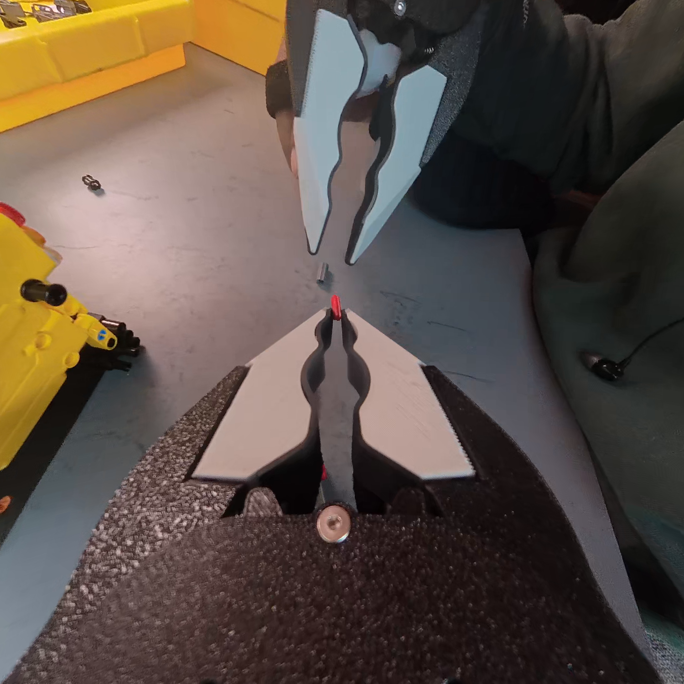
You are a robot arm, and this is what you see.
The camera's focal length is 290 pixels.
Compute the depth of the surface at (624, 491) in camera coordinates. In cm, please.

15.9 cm

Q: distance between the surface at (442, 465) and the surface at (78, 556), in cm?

15.8 cm

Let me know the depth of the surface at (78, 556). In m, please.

0.121 m

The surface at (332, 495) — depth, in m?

0.150 m

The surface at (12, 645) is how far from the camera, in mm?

107 mm

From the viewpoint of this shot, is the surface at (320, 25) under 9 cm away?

nope

